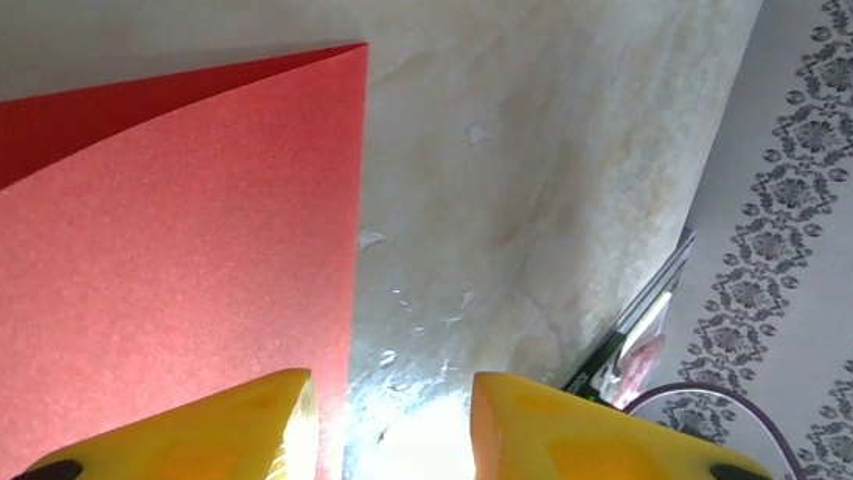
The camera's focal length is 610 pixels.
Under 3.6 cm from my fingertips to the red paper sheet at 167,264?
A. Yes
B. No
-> B
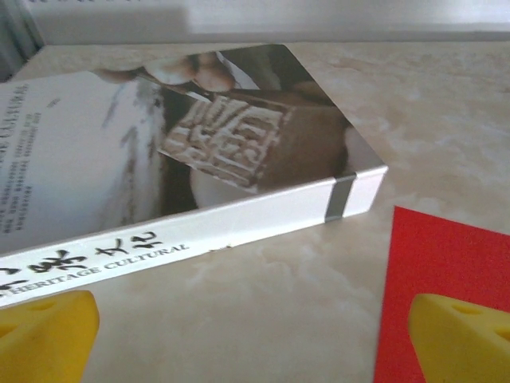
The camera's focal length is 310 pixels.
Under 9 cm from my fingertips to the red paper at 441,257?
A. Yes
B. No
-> B
